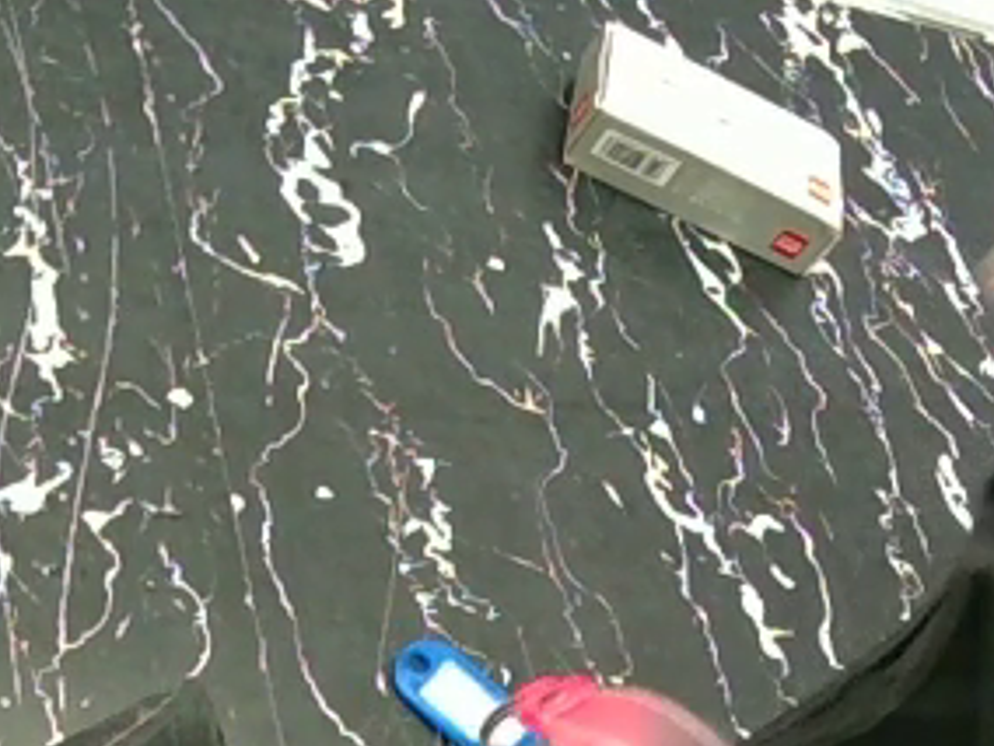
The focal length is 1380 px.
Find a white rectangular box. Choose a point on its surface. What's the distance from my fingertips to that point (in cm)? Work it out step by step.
Where the fingertips would meet: at (619, 727), depth ≈ 14.9 cm
White rectangular box: at (666, 131), depth ≈ 52.2 cm
Forward = object depth - fingertip depth = 52.2 - 14.9 = 37.3 cm
Right of the fingertips ≈ 1.4 cm
Down from the fingertips ≈ -17.9 cm
Straight-line distance = sqrt(forward^2 + right^2 + down^2) = sqrt(37.3^2 + 1.4^2 + (-17.9)^2) = 41.4 cm
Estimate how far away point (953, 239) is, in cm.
65.4
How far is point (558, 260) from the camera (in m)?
0.506
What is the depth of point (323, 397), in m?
0.421
